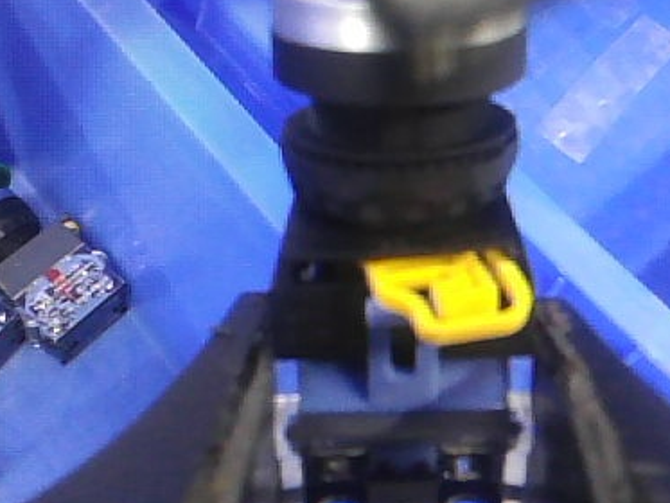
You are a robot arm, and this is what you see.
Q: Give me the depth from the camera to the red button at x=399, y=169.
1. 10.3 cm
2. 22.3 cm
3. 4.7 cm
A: 1
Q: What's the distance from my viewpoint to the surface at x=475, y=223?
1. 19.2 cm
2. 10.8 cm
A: 2
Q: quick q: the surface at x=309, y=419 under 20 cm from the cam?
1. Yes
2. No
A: 1
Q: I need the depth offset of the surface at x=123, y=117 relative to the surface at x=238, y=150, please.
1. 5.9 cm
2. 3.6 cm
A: 2
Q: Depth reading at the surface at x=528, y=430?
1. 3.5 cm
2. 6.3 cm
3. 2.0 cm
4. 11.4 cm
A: 4
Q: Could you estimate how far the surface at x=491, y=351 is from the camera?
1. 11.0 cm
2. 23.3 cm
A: 1
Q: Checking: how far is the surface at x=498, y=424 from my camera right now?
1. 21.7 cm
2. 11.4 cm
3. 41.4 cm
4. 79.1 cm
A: 2
